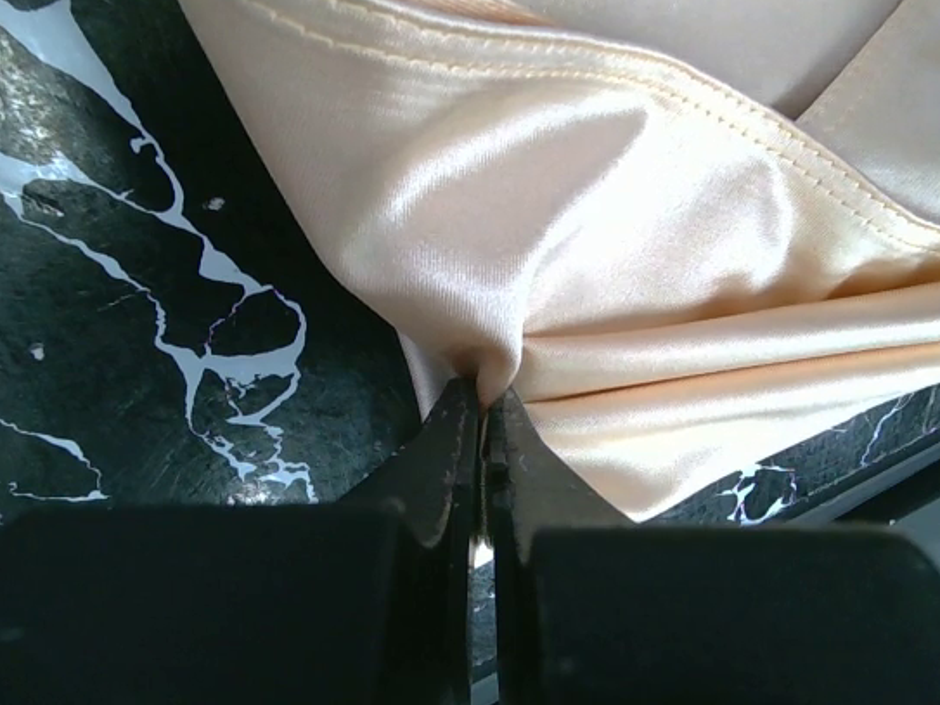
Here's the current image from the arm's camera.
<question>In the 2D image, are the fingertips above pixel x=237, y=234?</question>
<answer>no</answer>
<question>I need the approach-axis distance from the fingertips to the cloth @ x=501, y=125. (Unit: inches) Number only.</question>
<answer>0.8</answer>
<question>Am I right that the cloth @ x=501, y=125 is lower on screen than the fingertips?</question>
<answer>no</answer>
